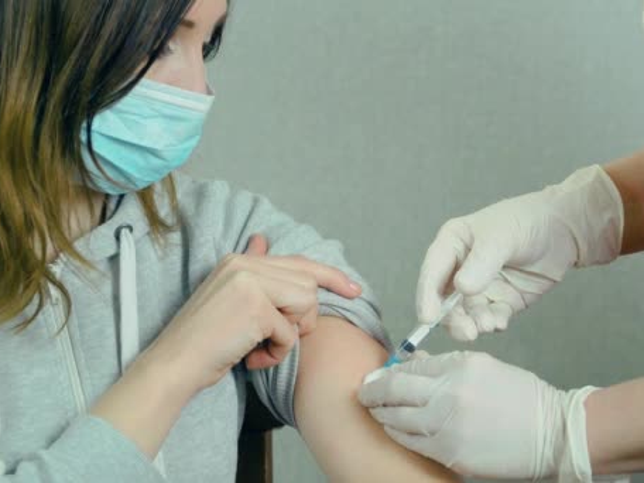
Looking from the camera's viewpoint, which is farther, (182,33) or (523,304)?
(523,304)

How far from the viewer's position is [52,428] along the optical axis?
3.37 feet

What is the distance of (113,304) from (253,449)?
360mm

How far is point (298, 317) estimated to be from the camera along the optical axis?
3.57 ft

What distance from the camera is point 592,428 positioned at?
1.00 meters

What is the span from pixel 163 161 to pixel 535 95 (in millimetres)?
1054

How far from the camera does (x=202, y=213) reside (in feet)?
3.94

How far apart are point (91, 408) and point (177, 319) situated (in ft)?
0.46

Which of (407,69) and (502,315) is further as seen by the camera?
(407,69)

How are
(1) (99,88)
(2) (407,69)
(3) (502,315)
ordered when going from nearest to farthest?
(1) (99,88), (3) (502,315), (2) (407,69)

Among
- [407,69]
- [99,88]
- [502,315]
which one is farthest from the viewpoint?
[407,69]

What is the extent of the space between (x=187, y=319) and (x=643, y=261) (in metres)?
1.22

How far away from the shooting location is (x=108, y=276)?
1.11m

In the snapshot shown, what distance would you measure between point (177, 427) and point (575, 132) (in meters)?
1.16

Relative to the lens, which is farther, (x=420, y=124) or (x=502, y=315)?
(x=420, y=124)

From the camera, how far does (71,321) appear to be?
1066 mm

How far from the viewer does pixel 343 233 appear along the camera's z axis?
6.83 ft

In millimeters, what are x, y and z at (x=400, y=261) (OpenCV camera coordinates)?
(187, 49, 2072)

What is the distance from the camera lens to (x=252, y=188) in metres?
2.08

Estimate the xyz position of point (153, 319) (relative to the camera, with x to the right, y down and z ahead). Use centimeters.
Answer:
(-22, 10, 114)

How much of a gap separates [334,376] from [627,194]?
1.91 ft

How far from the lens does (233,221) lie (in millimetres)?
1235

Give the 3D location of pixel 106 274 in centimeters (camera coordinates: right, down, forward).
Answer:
(-27, 4, 111)
